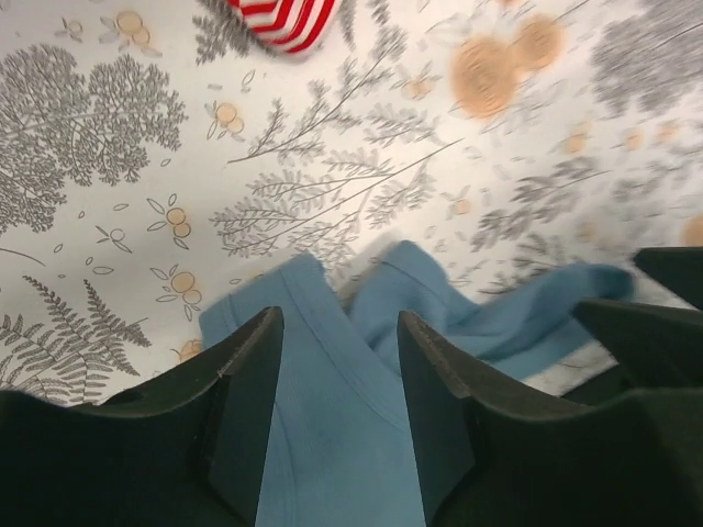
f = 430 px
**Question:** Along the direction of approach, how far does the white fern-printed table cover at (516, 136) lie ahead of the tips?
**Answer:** roughly 15.5 centimeters

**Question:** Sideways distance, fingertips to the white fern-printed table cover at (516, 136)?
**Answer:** right 11.0 centimeters

